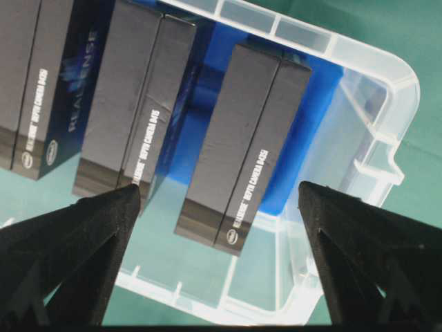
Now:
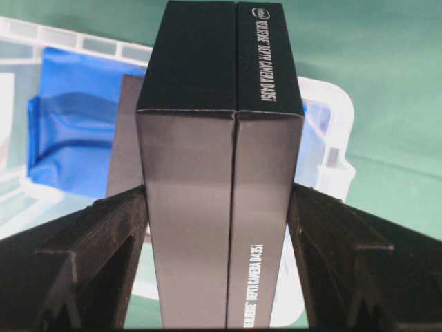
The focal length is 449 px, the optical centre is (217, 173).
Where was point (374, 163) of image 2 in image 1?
[413, 159]
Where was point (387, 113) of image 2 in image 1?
[440, 100]
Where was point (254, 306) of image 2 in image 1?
out of view
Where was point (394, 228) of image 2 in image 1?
on the gripper
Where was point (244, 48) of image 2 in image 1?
out of view
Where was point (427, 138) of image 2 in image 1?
out of view
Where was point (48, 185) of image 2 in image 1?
hidden
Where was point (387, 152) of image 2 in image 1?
[431, 148]
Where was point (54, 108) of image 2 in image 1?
hidden
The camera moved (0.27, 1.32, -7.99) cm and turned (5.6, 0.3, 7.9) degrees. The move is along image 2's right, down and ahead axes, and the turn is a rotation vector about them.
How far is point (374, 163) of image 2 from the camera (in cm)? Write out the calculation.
Match in image 1: (413, 159)
Lens distortion: small
Without the rotation = (413, 159) rotated by (-5.6, -0.3, -7.9) degrees = (409, 176)
Shift in x = 409 - 374 = 35 px
Pixels from centre = 409 - 217 = 192 px
Depth = (focal length * move right - pixels from centre * move ahead) / shift = (449 * 0.27 - 192 * (-7.99)) / 35 = (121.23 - (-1534.08)) / 35 = 1655.31 / 35 = 47.3 cm
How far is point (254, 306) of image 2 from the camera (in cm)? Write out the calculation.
Match in image 1: out of view, so can't triangulate
Depth by eye: about 18.4 cm
